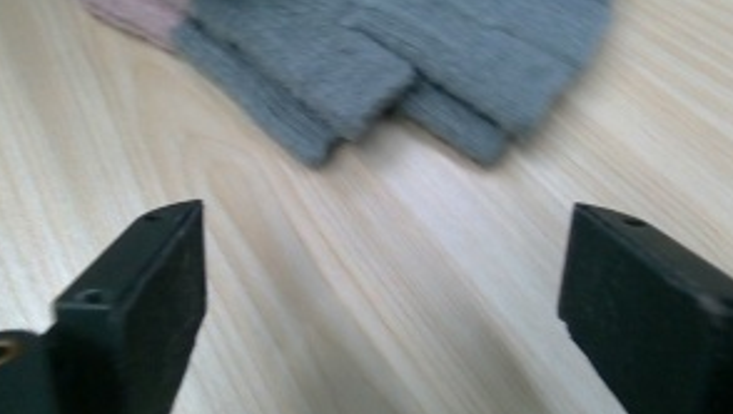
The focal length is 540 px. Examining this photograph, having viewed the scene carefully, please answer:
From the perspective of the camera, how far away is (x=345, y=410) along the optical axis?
4.82 inches

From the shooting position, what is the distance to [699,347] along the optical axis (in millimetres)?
69

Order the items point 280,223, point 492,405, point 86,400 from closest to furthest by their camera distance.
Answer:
point 86,400
point 492,405
point 280,223

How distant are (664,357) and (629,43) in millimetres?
121

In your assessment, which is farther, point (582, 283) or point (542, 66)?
point (542, 66)

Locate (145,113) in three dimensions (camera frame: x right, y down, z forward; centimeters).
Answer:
(-6.9, -2.9, 16.3)

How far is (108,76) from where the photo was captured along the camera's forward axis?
17.1 centimetres

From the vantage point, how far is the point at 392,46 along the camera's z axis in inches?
6.01

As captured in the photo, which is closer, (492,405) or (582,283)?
(582,283)

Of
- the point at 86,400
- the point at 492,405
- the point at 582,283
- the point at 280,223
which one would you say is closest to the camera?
the point at 86,400

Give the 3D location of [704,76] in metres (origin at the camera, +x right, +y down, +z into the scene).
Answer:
(0.096, -0.037, 0.159)

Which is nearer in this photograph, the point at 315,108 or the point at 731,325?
the point at 731,325

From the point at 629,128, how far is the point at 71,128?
16.4 centimetres

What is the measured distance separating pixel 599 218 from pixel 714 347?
2.8 cm

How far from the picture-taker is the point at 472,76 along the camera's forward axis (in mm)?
148

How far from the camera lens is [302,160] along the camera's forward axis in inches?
5.94

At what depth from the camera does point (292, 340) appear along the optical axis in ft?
0.426

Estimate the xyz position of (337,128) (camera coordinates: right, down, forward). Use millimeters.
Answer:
(-8, -21, 145)

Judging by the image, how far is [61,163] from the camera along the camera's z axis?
0.515 ft

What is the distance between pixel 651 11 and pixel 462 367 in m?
0.126

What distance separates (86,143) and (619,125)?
0.510 ft

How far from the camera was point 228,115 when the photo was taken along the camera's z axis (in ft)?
0.529

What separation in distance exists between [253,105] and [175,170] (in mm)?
29
